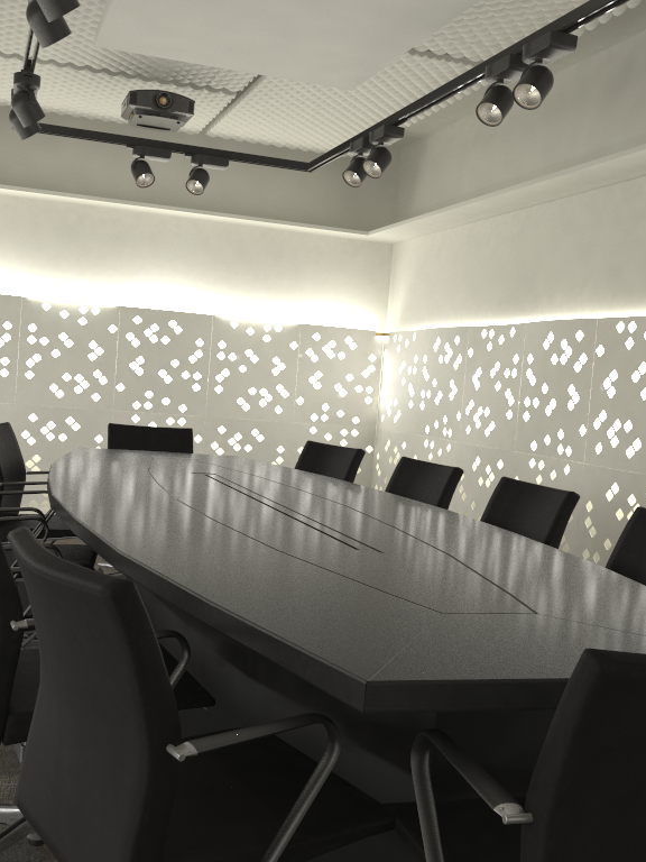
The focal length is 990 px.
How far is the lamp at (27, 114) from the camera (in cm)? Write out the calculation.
Edges: (23, 88), (23, 139)
Actual span ≈ 20.2 cm
Span in the image = 139 − 88 = 51 px
Distance = focal length × actual span / span in the image = 990 × 20.2 / 51 = 392.1 cm
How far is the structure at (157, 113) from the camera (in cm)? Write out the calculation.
Edges: (121, 102), (193, 114)
Actual span ≈ 36.6 cm
Span in the image = √((193 − 121)² + (114 − 102)²) = 73 px
Distance = focal length × actual span / span in the image = 990 × 36.6 / 73 = 496.4 cm
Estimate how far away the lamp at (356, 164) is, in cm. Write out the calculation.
Edges: (364, 134), (350, 187)
Actual span ≈ 23.2 cm
Span in the image = √((364 − 350)² + (187 − 134)²) = 55 px
Distance = focal length × actual span / span in the image = 990 × 23.2 / 55 = 417.6 cm
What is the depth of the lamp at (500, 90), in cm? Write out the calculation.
Edges: (510, 54), (488, 126)
Actual span ≈ 23.8 cm
Span in the image = √((510 − 488)² + (126 − 54)²) = 75 px
Distance = focal length × actual span / span in the image = 990 × 23.8 / 75 = 314.2 cm
